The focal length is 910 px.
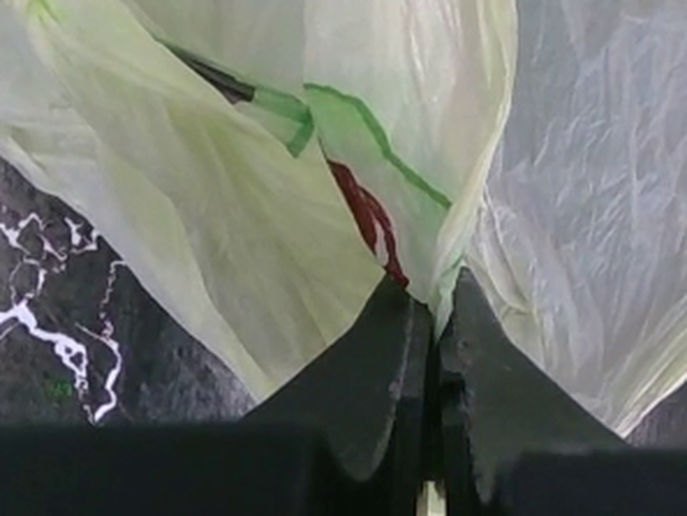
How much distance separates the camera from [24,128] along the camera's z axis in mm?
221

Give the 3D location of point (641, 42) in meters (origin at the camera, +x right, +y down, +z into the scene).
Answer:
(0.090, -0.065, 0.259)

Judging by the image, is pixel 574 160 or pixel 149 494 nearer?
pixel 149 494

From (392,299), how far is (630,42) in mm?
170

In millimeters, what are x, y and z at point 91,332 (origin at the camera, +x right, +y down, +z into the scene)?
(-63, 18, 239)

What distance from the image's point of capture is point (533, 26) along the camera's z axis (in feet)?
0.836

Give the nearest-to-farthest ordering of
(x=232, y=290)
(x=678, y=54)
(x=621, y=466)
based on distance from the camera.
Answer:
(x=621, y=466) < (x=232, y=290) < (x=678, y=54)

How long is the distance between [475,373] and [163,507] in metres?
0.067

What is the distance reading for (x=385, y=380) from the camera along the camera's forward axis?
96mm

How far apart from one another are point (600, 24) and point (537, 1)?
0.021 m

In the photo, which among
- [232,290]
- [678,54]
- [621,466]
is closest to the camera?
[621,466]

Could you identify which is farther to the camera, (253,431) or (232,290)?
(232,290)

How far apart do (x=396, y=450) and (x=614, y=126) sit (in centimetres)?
20.3

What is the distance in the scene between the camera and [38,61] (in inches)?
8.54

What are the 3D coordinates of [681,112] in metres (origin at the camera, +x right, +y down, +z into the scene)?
(0.101, -0.043, 0.257)

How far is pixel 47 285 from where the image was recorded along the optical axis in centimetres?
23.4

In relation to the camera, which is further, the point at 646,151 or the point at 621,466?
the point at 646,151

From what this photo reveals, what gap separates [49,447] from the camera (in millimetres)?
37

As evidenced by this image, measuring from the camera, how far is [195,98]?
8.00 inches

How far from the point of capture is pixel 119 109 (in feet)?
0.685

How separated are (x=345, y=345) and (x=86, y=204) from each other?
133 millimetres

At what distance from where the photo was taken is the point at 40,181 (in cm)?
22.4

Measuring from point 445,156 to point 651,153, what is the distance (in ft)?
0.492
